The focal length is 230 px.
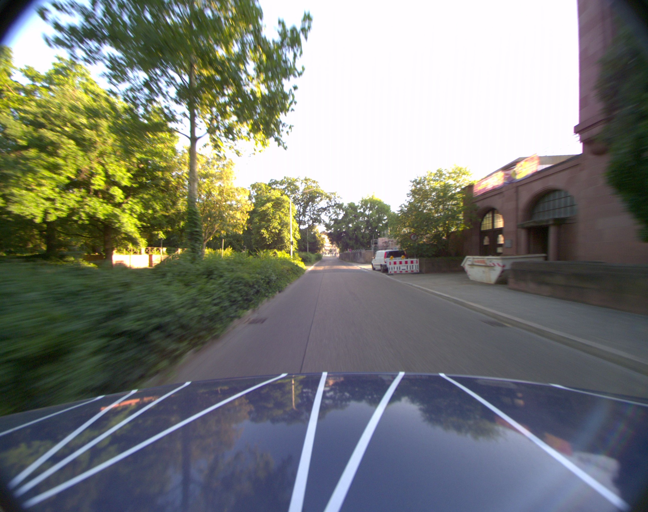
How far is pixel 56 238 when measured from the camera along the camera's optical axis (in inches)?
874

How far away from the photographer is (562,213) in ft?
40.1

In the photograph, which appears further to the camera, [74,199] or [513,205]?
[74,199]

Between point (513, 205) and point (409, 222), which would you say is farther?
point (409, 222)

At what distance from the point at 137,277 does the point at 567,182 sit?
15699 millimetres

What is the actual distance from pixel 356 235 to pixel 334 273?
4543cm

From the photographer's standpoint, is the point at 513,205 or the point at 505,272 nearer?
the point at 505,272

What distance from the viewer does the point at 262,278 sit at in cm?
852

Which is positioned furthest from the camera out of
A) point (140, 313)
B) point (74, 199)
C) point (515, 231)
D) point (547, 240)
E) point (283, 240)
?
point (283, 240)

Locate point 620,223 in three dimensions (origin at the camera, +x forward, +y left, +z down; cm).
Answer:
(764, -989, -116)

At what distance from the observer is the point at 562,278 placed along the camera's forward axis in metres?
6.70

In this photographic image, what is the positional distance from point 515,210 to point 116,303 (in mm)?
16238

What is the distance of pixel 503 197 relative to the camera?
1311cm

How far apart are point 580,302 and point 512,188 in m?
8.49

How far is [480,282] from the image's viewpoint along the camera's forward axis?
11.0 metres

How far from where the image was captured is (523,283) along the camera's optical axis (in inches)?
316

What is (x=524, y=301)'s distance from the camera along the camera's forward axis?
7405 mm

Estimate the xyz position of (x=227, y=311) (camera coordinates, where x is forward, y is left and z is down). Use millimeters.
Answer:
(5300, 2284, 1229)

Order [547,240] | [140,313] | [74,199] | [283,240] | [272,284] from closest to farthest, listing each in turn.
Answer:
1. [140,313]
2. [272,284]
3. [547,240]
4. [74,199]
5. [283,240]

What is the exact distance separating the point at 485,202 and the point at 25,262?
37639mm

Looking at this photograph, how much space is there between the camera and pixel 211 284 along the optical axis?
632cm

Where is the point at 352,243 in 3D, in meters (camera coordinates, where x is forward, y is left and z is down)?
(58.73, -7.08, -3.80)

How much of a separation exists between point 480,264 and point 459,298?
3722 millimetres
